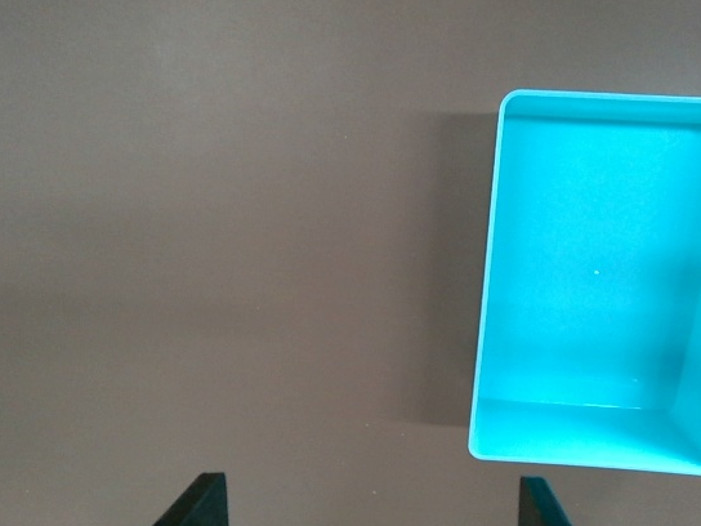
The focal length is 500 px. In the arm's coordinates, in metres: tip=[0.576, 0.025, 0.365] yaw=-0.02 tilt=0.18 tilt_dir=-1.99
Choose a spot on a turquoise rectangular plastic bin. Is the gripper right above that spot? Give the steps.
Turquoise rectangular plastic bin: pixel (646, 213)
Spot straight below the gripper: (421, 264)
Offset right in the picture ≈ 0.220 m
Offset up in the picture ≈ 0.051 m
Picture right, in the arm's axes = (cos(yaw), sin(yaw)) = (cos(-0.02), sin(-0.02)) = (1.000, -0.020)
Picture up, in the arm's axes = (-sin(yaw), cos(yaw)) = (0.020, 1.000)
Move = offset right · picture right + offset up · picture up = 0.220 · (1.000, -0.020) + 0.051 · (0.020, 1.000) = (0.221, 0.047) m
New position = tip + move = (0.576, 0.025) + (0.221, 0.047) = (0.797, 0.072) m
Distance to move = √(0.221² + 0.047²) = 0.226 m
Lined up (within 0.02 m)? 0.226 ≥ 0.02, so no
